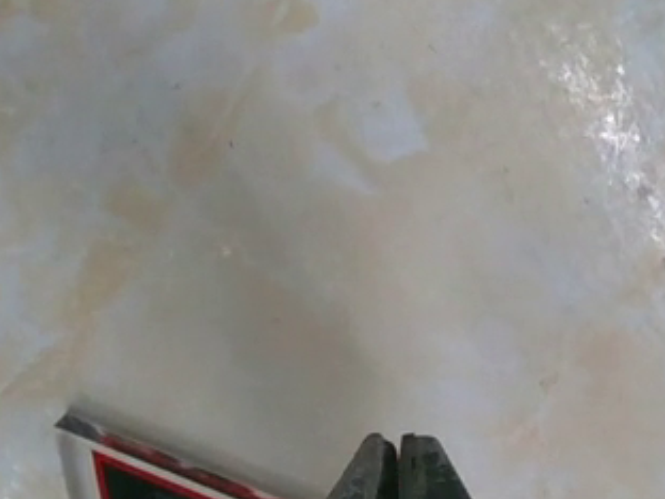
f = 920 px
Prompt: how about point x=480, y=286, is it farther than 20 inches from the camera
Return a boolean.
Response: false

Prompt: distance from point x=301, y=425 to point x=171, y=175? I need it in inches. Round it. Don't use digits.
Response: two inches

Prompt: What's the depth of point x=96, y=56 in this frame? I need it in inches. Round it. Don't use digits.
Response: seven inches

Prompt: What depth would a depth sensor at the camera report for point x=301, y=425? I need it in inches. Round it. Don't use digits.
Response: seven inches

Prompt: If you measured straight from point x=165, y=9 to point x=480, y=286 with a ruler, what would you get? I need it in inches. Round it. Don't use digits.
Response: three inches

